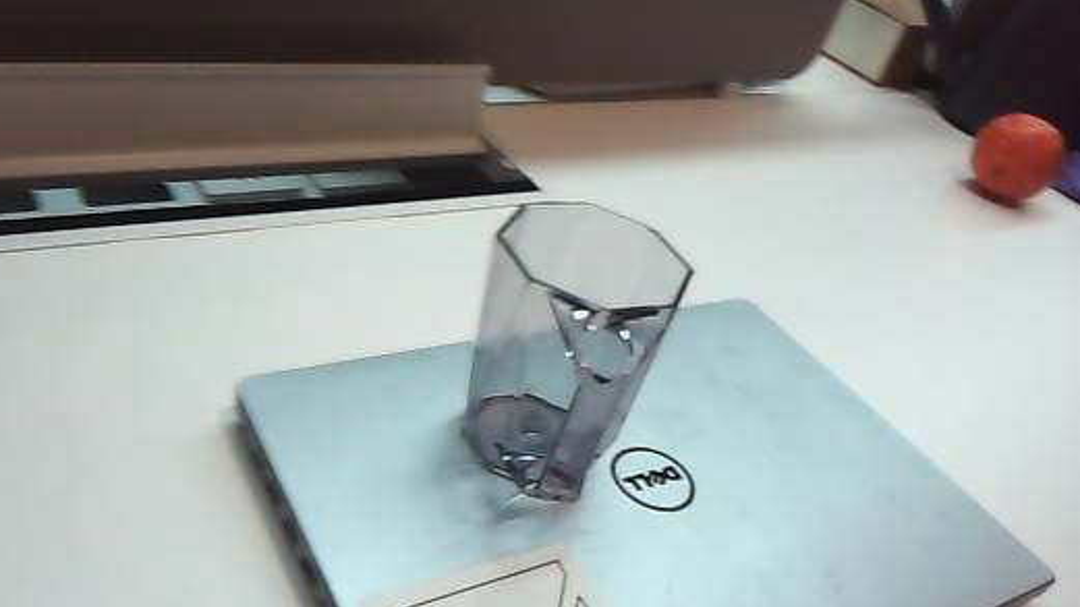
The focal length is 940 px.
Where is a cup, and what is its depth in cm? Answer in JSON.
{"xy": [573, 349], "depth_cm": 35.1}
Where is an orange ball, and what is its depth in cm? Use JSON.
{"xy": [1016, 156], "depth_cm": 84.3}
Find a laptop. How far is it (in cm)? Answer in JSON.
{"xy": [794, 531], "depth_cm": 42.6}
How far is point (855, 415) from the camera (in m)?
0.51
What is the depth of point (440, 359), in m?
0.47
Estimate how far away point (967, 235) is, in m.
0.79
